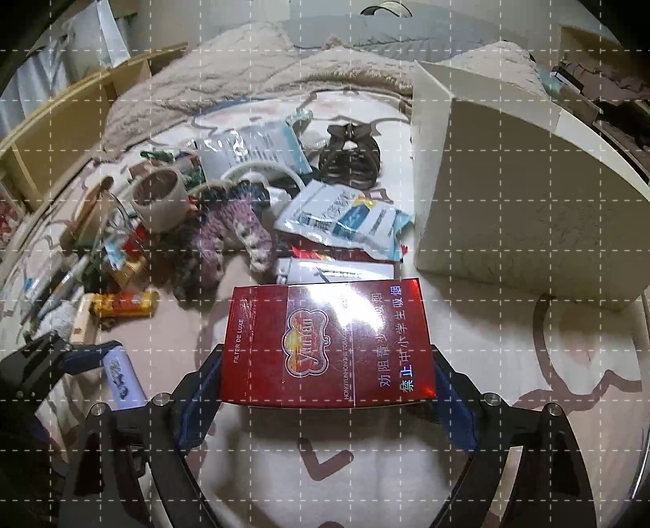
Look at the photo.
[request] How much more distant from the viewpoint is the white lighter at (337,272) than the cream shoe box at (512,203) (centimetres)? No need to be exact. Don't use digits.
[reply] Five centimetres.
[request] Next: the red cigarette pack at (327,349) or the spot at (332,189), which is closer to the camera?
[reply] The red cigarette pack at (327,349).
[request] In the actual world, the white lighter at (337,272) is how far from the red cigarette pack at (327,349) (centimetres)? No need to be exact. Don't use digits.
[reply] Seven centimetres.
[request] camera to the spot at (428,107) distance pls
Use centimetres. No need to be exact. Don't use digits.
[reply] Thirteen centimetres.
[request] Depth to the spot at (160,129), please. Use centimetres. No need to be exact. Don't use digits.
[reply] Forty-four centimetres.
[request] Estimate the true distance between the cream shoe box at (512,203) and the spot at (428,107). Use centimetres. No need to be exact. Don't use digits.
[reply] Nine centimetres.
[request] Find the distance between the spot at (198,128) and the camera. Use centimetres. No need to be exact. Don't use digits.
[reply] Forty centimetres.
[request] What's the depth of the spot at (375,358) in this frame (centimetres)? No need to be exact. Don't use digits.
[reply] Nine centimetres.
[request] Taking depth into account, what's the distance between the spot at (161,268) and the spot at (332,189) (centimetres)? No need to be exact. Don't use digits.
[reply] Sixteen centimetres.
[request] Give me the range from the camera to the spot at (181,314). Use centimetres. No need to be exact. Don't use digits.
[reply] Sixteen centimetres.
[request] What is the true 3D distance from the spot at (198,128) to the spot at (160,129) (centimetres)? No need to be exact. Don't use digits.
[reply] Seventeen centimetres.
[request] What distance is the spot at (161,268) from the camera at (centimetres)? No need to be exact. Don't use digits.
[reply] Seventeen centimetres.
